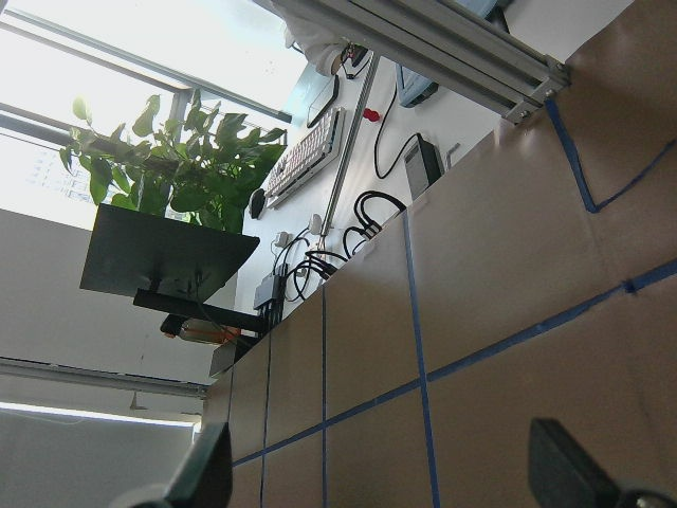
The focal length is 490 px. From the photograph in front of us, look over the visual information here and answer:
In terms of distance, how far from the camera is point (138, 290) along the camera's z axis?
3.774 ft

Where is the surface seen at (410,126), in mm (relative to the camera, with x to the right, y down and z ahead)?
(124, -225, 867)

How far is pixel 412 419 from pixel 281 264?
77.5 cm

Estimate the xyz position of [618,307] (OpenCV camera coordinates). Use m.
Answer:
(0.211, 0.041, 0.373)

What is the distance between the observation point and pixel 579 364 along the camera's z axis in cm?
39.0

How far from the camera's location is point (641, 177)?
0.38m

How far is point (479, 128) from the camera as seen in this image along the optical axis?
2.280 ft

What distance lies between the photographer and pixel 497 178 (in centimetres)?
52.6

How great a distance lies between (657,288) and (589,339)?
6.4 cm

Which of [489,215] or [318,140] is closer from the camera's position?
[489,215]

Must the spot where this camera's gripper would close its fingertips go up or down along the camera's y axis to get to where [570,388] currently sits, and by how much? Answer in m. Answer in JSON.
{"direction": "down", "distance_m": 0.050}

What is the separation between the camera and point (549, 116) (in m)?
0.47

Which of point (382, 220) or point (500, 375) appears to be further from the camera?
point (382, 220)

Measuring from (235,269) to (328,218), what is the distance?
0.850ft

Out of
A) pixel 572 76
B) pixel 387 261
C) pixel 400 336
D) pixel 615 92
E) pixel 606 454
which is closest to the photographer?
pixel 606 454

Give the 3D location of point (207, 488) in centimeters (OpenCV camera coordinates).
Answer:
(-3.3, 5.8, 12.1)

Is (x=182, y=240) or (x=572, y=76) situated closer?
(x=572, y=76)

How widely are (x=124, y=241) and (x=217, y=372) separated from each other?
49.4 cm

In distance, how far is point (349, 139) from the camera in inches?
38.21

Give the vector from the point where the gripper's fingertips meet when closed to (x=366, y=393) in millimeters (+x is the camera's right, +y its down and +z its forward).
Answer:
(22, 126, 491)

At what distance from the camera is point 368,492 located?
0.59 metres

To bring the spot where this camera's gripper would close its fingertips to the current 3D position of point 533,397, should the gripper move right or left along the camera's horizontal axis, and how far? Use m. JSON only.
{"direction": "right", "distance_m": 0.153}

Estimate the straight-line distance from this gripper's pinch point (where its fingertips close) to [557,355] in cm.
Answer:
30.3

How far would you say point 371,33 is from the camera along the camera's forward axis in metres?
0.42

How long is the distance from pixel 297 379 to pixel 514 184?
1.709ft

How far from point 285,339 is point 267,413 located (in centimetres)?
14.4

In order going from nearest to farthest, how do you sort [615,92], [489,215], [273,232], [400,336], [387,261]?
[615,92]
[489,215]
[400,336]
[387,261]
[273,232]
